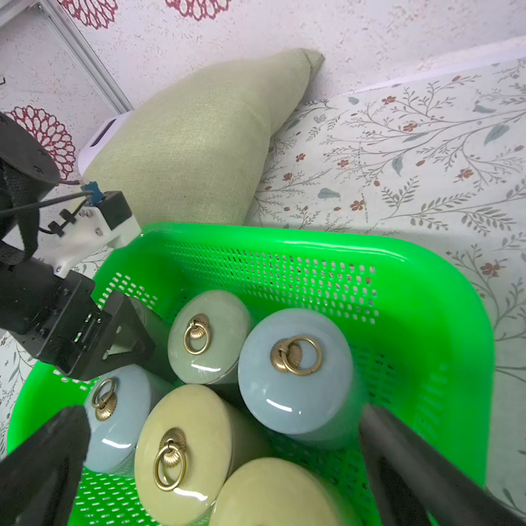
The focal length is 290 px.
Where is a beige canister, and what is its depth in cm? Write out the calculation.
Pixel: (199, 439)
Endpoints: (148, 416), (221, 486)
Apparent size = √((221 − 148)² + (486 − 416)²) = 101 px
Actual size ≈ 7.3 cm
Depth = focal length × actual size / apparent size = 290 × 7.3 / 101 = 21.0 cm
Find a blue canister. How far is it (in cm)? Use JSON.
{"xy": [301, 388], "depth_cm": 18.2}
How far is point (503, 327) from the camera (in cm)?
23.1
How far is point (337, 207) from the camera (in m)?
0.378
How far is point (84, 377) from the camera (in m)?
0.223
